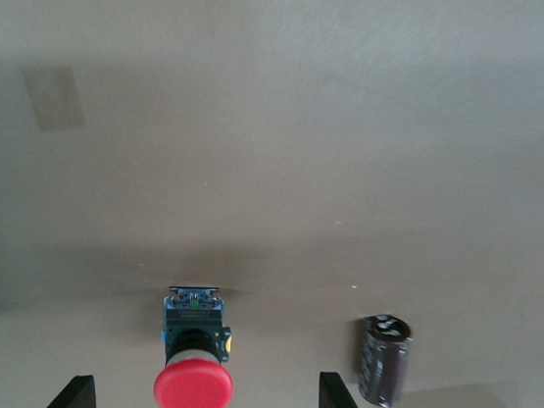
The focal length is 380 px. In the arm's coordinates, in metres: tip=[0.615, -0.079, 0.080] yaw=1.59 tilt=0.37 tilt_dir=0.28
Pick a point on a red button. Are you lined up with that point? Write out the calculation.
Red button: pixel (193, 387)
Spot straight below the gripper: (202, 275)
Error right in the picture ≈ -0.007 m
Error up in the picture ≈ -0.019 m
Picture right, in the arm's axes = (cos(yaw), sin(yaw)) = (cos(1.59), sin(1.59)) = (-0.019, 1.000)
Picture up, in the arm's axes = (-sin(yaw), cos(yaw)) = (-1.000, -0.019)
Move = error right × picture right + error up × picture up = -0.007 × (-0.019, 1.000) + (-0.019) × (-1.000, -0.019) = (0.019, -0.007) m
Target = tip + move = (0.615, -0.079) + (0.019, -0.007) = (0.634, -0.086) m
Length of the move = √(0.019² + (-0.007)²) = 0.02025 m
Lined up (within 0.02 m)? 0.02025 ≥ 0.02, so no
